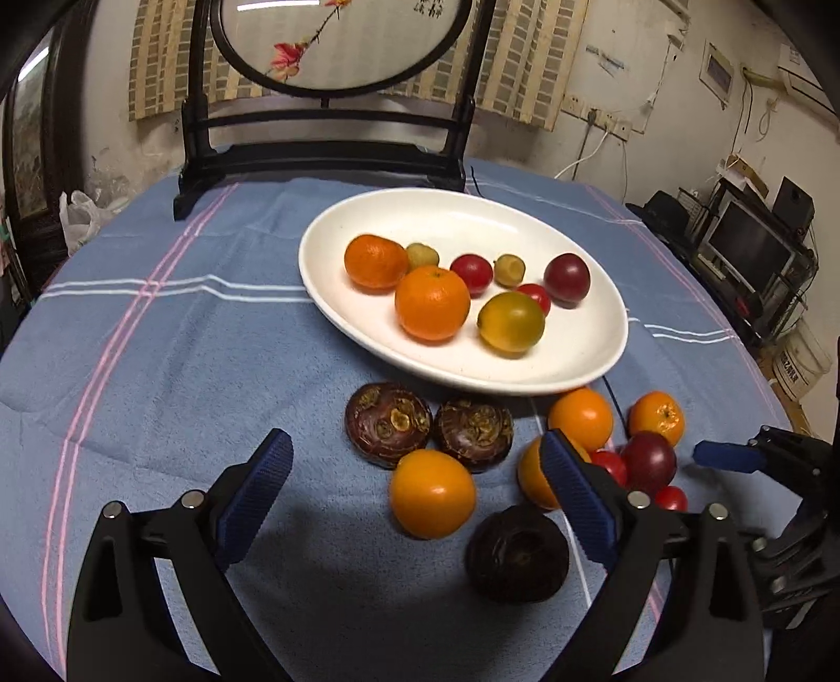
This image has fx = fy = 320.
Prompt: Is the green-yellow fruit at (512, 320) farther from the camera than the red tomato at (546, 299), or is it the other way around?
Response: The red tomato is the farther one.

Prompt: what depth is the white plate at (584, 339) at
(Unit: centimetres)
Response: 21.8 centimetres or so.

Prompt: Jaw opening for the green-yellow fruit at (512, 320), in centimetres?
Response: About 3.8 centimetres, judging by the image.

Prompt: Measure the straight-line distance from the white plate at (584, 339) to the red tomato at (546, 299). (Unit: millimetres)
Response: I get 45 millimetres.

